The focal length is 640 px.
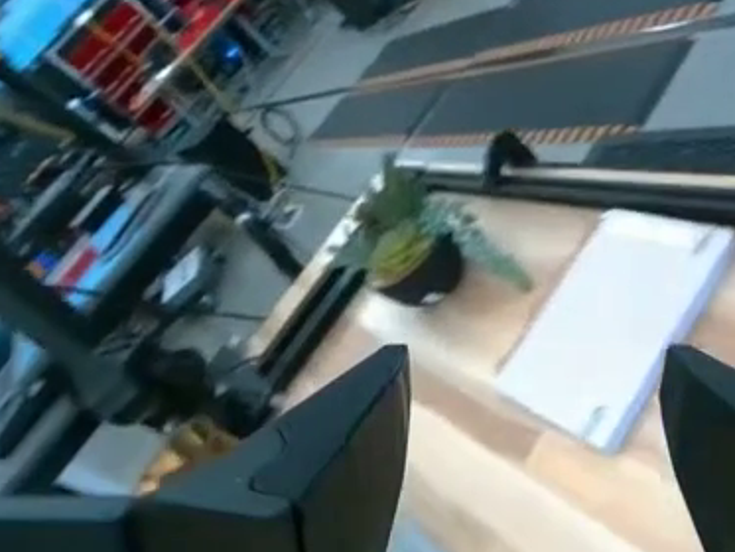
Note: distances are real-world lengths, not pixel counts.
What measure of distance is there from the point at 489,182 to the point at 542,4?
2.861 meters

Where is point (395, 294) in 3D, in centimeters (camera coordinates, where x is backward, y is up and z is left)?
(-63.2, -1.8, -2.9)

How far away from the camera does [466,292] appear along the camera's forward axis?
2.044ft

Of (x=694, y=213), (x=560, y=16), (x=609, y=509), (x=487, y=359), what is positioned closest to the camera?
(x=609, y=509)

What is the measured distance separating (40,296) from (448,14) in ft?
12.740

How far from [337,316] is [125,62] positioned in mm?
4972

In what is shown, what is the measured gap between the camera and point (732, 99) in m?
1.722

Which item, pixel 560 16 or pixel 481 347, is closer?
pixel 481 347

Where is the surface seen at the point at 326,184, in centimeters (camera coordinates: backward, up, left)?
(-375.8, 52.4, 22.1)

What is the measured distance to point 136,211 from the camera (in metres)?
1.258

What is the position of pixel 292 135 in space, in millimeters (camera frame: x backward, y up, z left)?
(-4931, 1050, 535)

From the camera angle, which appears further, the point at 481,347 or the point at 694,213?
the point at 481,347

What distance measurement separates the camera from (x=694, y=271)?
41.4 centimetres

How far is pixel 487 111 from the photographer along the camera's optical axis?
283.4 centimetres

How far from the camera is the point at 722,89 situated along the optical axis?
5.823 feet

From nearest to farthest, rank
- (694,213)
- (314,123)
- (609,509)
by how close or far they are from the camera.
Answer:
1. (609,509)
2. (694,213)
3. (314,123)

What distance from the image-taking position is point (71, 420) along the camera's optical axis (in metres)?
1.113

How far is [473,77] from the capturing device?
10.432ft

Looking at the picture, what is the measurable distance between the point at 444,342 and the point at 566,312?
0.147m

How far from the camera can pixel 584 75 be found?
2.416 meters

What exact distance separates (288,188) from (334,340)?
3.535 meters

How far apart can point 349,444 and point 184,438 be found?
707 mm

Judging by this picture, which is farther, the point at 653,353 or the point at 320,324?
the point at 320,324
